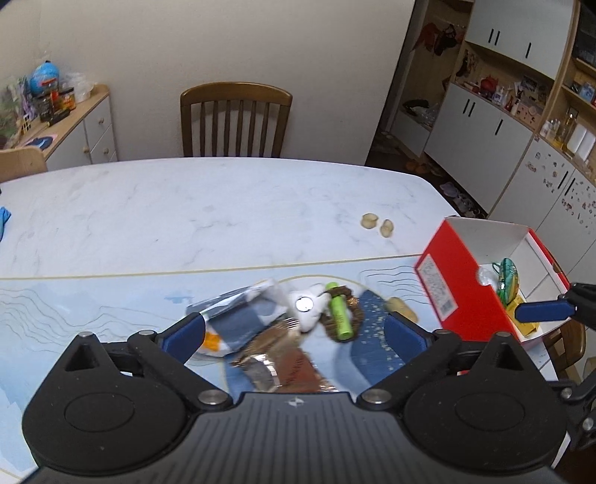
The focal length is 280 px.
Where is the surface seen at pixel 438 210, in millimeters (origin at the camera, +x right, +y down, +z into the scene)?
(335, -88, 590)

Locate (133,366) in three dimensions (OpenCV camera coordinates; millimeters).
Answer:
(-53, 39, 74)

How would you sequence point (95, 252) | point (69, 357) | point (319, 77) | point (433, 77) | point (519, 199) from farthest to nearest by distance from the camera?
1. point (433, 77)
2. point (519, 199)
3. point (319, 77)
4. point (95, 252)
5. point (69, 357)

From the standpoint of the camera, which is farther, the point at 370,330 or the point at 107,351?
the point at 370,330

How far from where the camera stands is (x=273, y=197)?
1.639 ft

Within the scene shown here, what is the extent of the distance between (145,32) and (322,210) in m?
1.02

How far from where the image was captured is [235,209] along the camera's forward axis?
45.8 cm

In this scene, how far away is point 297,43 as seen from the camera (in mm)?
940

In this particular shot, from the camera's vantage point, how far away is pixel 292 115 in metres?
1.19

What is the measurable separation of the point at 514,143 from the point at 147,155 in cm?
238.6

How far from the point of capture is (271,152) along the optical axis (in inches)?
47.57

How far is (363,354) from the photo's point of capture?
0.32 metres

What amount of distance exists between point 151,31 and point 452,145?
2425 millimetres

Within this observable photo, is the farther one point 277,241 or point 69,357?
point 277,241

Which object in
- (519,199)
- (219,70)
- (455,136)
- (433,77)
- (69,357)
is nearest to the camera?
(69,357)

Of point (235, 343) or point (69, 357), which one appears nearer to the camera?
point (69, 357)

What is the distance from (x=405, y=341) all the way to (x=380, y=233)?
1.276 feet

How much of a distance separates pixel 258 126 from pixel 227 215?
841 millimetres

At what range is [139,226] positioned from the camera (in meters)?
0.39

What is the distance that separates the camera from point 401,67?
2461 mm

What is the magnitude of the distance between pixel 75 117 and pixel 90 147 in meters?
0.14

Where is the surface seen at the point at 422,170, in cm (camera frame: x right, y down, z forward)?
(125.8, -78.1, 251.1)

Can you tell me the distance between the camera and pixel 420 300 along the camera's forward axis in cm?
39.1
